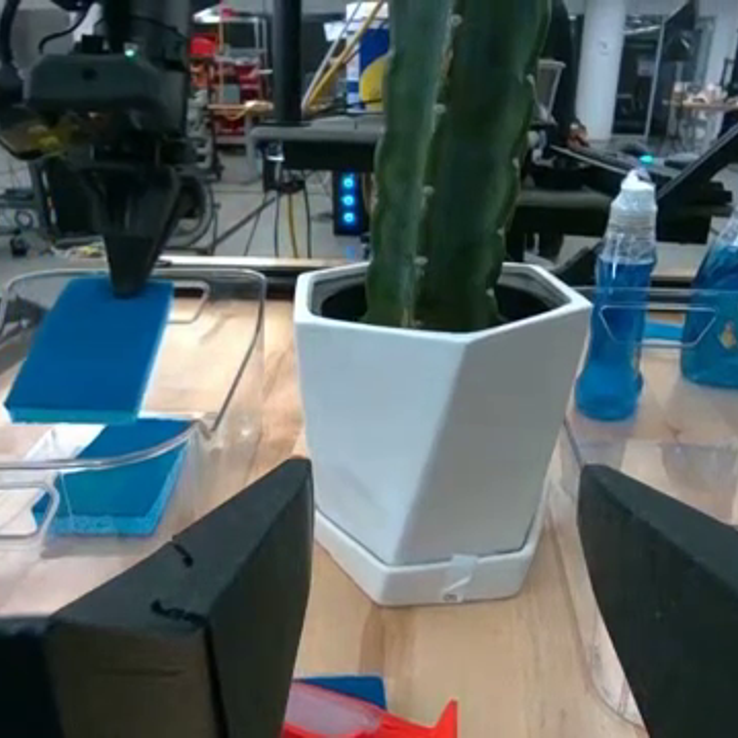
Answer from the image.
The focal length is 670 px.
Prompt: Side offset from my fingertips to the blue sponge at 85,372, in centimetres? A rough figure will do.
Response: Roughly 17 centimeters left for the blue sponge at 85,372.

Prompt: Is the gripper going to be short of the white pot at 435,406 even after moving 7.7 centimeters in the direction it points?
Response: yep

Prompt: How far forward, along the gripper's axis, is the cactus at 454,144 from the tips of the jaws, in centimetres? A rough figure will do.
Response: Approx. 18 centimeters.

Prompt: If we only count the gripper's forward direction, how far is the blue sponge at 85,372 from the fingertips, in centimetres? A rough figure will do.
Response: Around 23 centimeters forward.

Prompt: The cactus at 454,144, relative to the gripper: left side or right side?
Response: Right, judging by the image.

